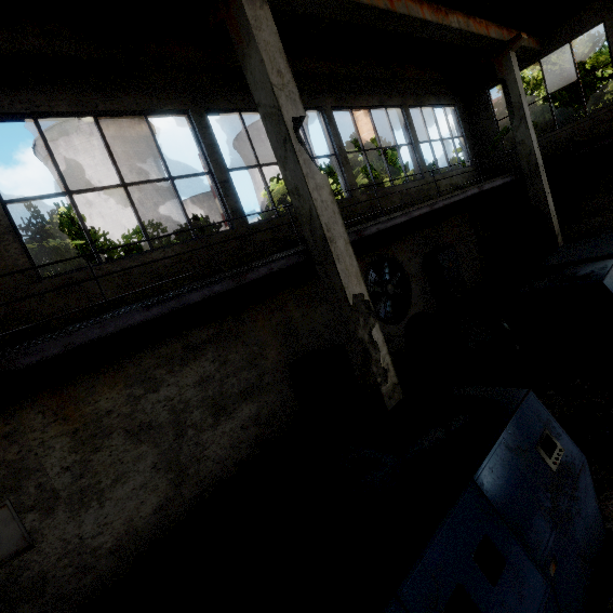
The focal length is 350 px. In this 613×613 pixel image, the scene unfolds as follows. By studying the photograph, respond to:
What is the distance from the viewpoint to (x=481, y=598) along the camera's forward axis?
7.26ft

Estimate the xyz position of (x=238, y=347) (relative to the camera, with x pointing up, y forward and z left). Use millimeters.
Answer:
(-884, 7392, 1462)

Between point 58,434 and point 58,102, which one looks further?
point 58,102

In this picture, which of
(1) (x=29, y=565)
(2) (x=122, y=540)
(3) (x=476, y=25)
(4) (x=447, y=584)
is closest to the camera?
(4) (x=447, y=584)

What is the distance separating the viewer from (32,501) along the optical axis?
16.6 ft

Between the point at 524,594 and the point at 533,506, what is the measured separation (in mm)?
725

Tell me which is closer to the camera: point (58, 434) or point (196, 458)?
point (58, 434)

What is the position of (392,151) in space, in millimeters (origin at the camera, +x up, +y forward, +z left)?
(11292, 25551, -6319)

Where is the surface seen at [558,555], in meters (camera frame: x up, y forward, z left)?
(-2.04, 2.81, -2.06)

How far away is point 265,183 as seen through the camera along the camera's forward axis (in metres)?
8.41

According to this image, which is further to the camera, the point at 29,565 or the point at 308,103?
the point at 308,103

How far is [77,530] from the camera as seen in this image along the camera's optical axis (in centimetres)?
535

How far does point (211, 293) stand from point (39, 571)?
4904 millimetres

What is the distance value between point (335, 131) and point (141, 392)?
854cm

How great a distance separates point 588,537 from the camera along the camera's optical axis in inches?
128

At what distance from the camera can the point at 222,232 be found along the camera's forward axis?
756cm

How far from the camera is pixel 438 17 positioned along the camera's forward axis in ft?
26.9

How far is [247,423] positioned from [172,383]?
1.83 meters

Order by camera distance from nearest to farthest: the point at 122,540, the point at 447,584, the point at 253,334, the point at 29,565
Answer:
the point at 447,584 → the point at 29,565 → the point at 122,540 → the point at 253,334

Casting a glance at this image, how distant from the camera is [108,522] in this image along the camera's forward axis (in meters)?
5.61

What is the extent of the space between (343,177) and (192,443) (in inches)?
314

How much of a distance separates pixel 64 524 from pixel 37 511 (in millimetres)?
449

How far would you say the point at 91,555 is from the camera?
5.42m
